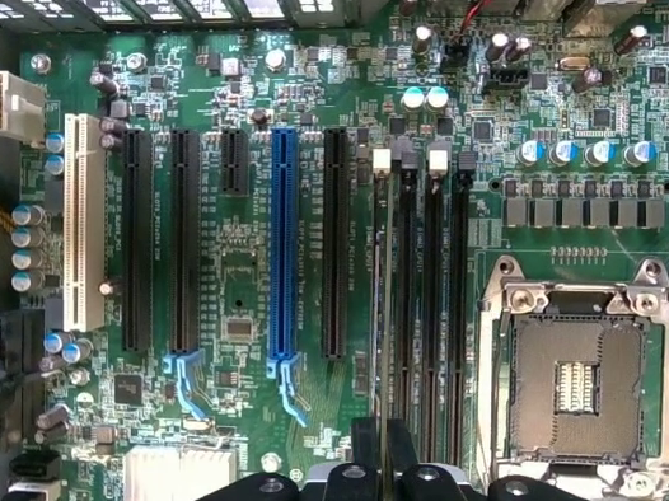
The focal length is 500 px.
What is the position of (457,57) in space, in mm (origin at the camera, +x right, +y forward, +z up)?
(46, 185, 72)

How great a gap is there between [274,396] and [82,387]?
0.274ft

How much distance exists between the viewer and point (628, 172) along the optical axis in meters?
0.19

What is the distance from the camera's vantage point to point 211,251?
20.8 cm

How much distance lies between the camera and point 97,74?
0.20 m

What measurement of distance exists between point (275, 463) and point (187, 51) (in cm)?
17.5

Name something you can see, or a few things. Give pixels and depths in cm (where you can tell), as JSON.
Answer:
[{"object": "empty processor socket", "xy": [576, 379], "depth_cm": 19.6}, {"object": "ram", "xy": [384, 315]}]

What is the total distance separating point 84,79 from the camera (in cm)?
21.0

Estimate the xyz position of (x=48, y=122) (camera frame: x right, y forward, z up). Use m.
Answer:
(-0.121, 0.210, 0.054)

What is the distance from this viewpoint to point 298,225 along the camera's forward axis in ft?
0.67

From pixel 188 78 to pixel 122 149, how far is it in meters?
0.04

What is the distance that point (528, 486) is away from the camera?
0.10 metres

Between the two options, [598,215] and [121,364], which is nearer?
[598,215]

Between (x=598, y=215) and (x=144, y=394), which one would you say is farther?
(x=144, y=394)

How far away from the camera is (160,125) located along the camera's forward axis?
0.21 metres

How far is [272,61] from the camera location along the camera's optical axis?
202mm

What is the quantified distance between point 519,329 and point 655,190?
0.250 feet
